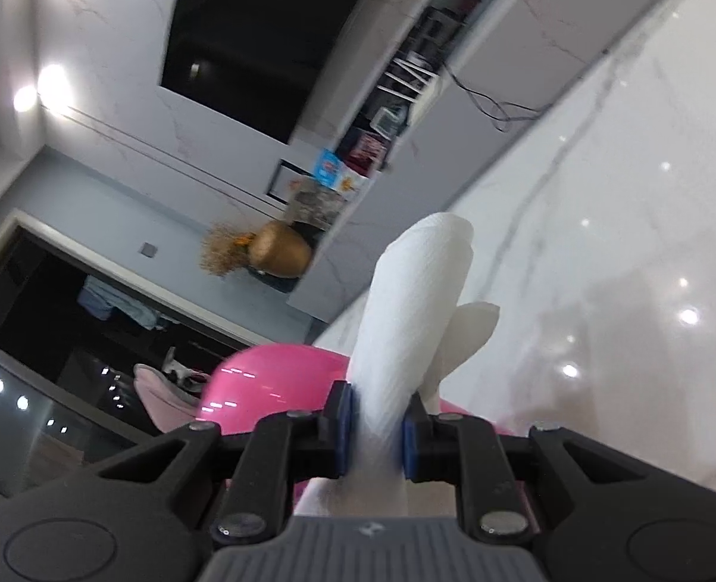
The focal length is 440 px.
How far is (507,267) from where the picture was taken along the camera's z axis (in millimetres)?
313

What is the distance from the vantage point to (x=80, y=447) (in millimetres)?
2404

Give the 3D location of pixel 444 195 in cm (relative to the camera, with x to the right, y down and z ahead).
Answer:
(33.5, -36.9, 168.3)

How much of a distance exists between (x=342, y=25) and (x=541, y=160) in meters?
1.362

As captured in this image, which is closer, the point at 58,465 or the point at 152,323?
the point at 58,465

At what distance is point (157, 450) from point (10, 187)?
3392 millimetres

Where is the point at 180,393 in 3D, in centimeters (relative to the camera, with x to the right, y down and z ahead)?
(-74.5, 42.7, 173.6)

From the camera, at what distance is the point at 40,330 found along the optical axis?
8.819 feet

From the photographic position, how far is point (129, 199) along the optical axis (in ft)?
8.714

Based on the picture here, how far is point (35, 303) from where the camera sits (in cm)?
270.1

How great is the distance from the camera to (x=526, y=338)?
25.5 centimetres

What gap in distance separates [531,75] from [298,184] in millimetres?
1303

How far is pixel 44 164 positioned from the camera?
8.144 ft

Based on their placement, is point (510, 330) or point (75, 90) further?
point (75, 90)

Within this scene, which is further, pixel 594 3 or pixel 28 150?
pixel 28 150

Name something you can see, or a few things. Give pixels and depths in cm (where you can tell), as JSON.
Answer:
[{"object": "container", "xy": [269, 382]}, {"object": "white paper towel", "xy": [412, 304], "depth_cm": 13.4}]

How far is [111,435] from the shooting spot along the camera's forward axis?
2501 mm

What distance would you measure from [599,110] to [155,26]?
201.3cm
